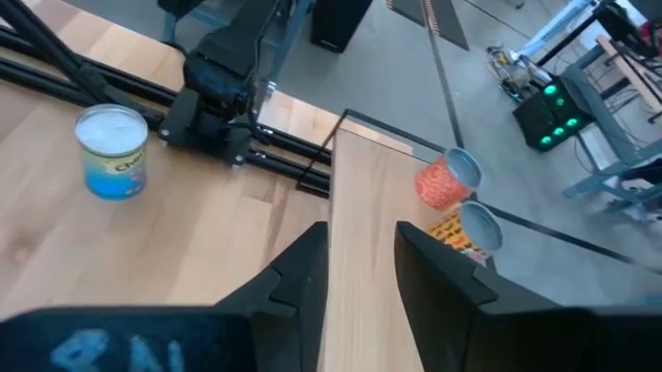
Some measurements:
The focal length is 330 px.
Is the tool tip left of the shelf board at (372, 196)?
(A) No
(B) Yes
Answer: B
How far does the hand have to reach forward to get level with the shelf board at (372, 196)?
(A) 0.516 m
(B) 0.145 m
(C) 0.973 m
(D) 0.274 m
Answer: D
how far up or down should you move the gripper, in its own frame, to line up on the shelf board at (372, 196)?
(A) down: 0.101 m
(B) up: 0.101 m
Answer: A
